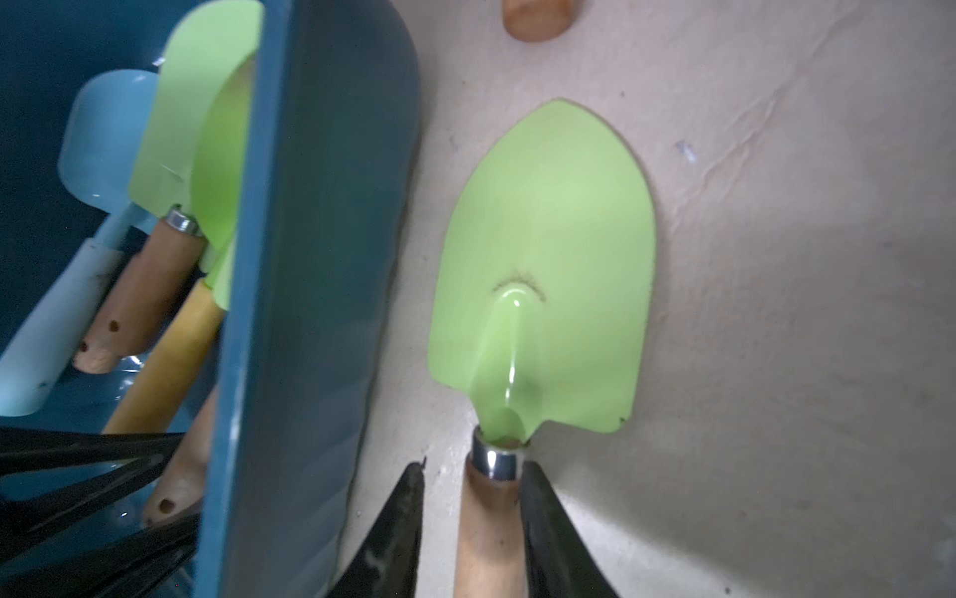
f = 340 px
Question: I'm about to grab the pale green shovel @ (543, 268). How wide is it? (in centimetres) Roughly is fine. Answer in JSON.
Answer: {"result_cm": 7}

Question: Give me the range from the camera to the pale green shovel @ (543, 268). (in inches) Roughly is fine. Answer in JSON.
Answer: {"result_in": 4}

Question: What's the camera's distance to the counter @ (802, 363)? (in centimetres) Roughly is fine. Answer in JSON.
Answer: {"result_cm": 9}

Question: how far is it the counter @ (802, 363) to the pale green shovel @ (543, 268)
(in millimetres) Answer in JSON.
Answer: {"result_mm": 70}

